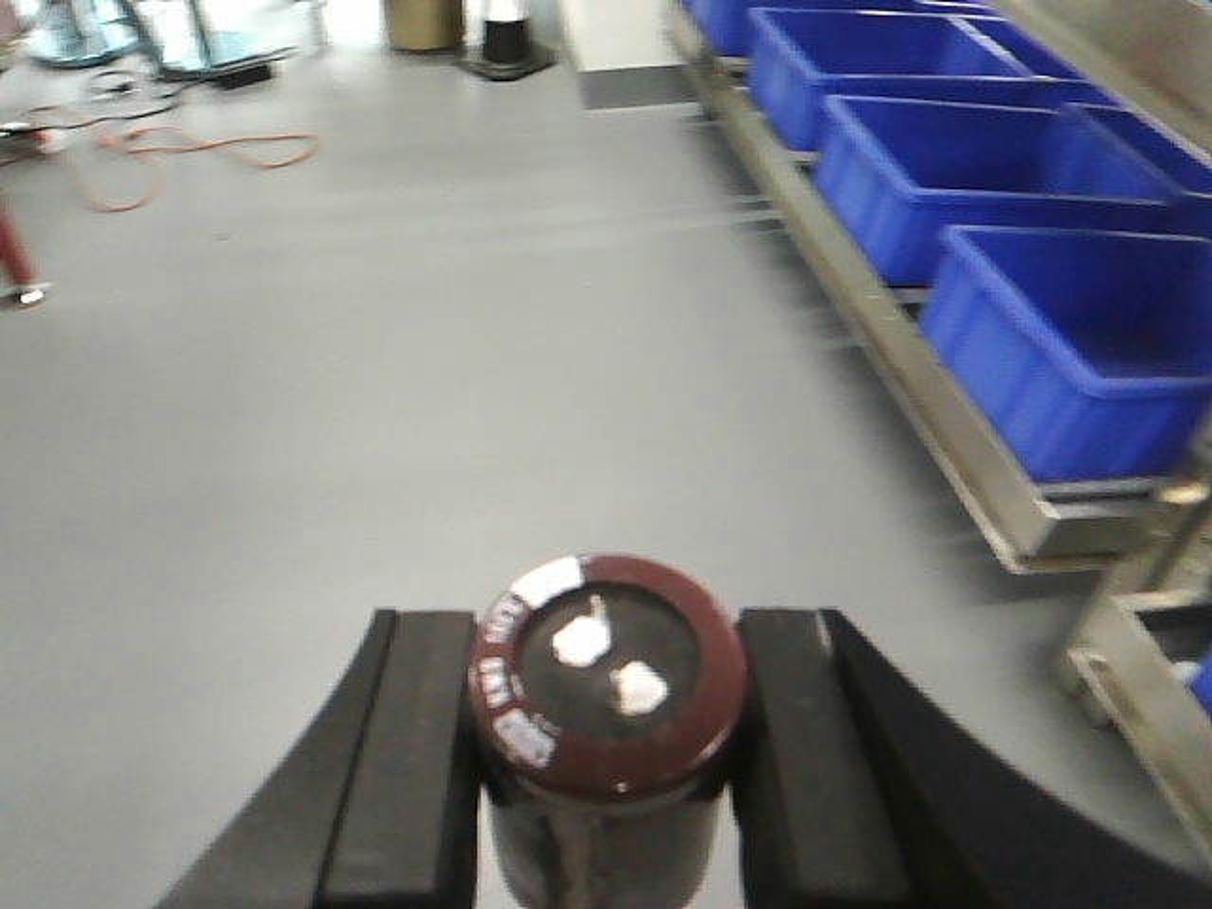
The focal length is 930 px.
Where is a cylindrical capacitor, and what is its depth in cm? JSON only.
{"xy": [608, 663], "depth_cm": 11.7}
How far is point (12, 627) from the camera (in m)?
1.36
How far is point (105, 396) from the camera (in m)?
1.71
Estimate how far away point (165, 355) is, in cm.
179.4
